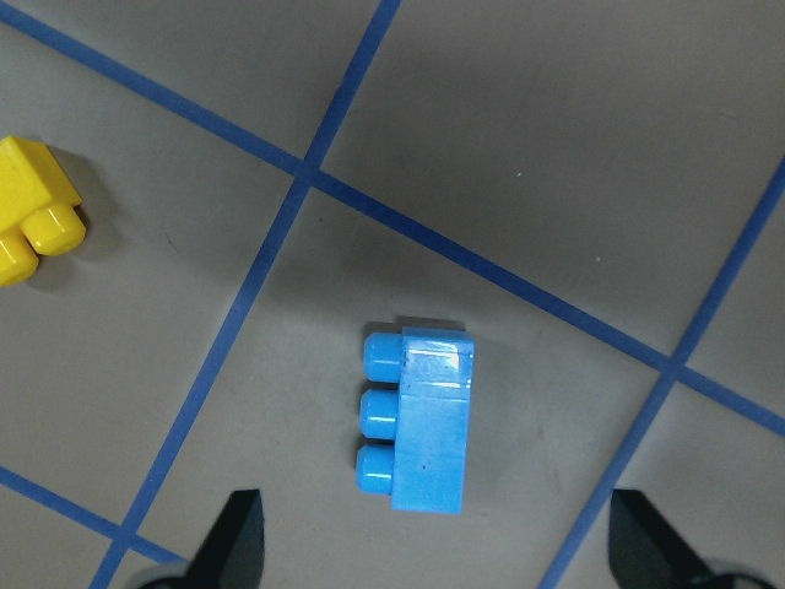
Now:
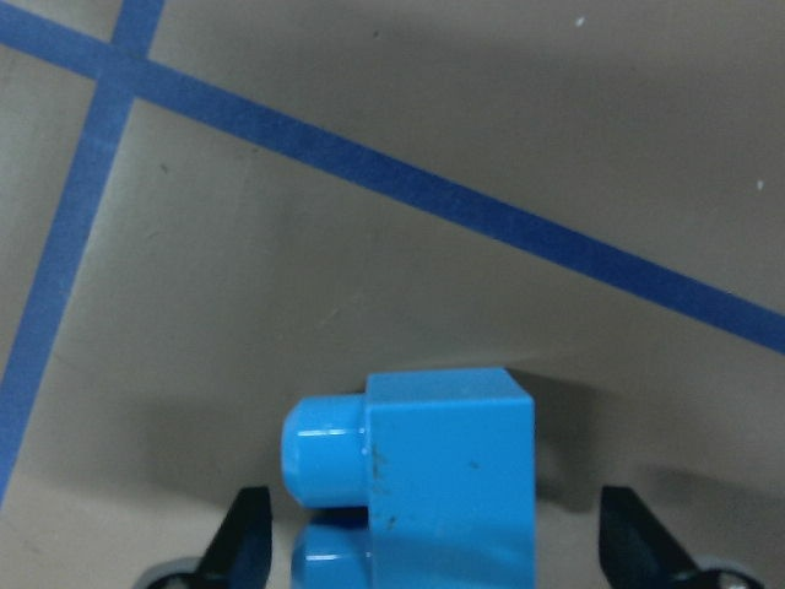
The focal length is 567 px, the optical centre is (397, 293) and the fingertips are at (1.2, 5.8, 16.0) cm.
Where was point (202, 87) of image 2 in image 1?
[342, 185]
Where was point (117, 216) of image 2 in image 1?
[295, 240]
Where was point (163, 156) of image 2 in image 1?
[321, 214]
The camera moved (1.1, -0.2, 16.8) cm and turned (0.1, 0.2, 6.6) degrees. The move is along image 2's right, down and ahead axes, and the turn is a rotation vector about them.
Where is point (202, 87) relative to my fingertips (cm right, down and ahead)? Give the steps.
Same point in image 1: (342, 185)
Lens distortion: small
With the camera's turn undone = (342, 185) rotated by (-0.1, -0.2, -6.6) degrees = (328, 193)
Parallax in x = 328 - 202 = 126 px
Pixels from centre = 328 - 397 = -69 px
Depth = (focal length × move right - pixels from centre × move ahead) / parallax = (567 × 1.1 - (-69) × 16.8) / 126 = (623.7 - (-1159.2)) / 126 = 1782.9 / 126 = 14.2 cm
Right of the camera = (x - centre x) × depth / focal length = (202 - 397) × 14.2 / 567 = -4.9 cm
Down from the camera = (y - centre y) × depth / focal length = (87 - 293) × 14.2 / 567 = -5.2 cm
Offset = (right, down, depth) - fingertips = (-4.9, -5.2, 14.2) - (1.2, 5.8, 16.0) = (-6.1, -11.0, -1.8) cm
Would the fingertips close on that exact spot? no
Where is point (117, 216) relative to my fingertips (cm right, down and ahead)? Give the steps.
Same point in image 1: (295, 240)
Lens distortion: small
With the camera's turn undone = (295, 240) rotated by (-0.1, -0.2, -6.6) degrees = (288, 253)
Parallax in x = 288 - 117 = 171 px
Pixels from centre = 288 - 397 = -109 px
Depth = (focal length × move right - pixels from centre × move ahead) / parallax = (567 × 1.1 - (-109) × 16.8) / 171 = (623.7 - (-1831.2)) / 171 = 2454.9 / 171 = 14.4 cm
Right of the camera = (x - centre x) × depth / focal length = (117 - 397) × 14.4 / 567 = -7.1 cm
Down from the camera = (y - centre y) × depth / focal length = (216 - 293) × 14.4 / 567 = -2.0 cm
Offset = (right, down, depth) - fingertips = (-7.1, -2.0, 14.4) - (1.2, 5.8, 16.0) = (-8.3, -7.8, -1.6) cm
Would the fingertips close on that exact spot? no
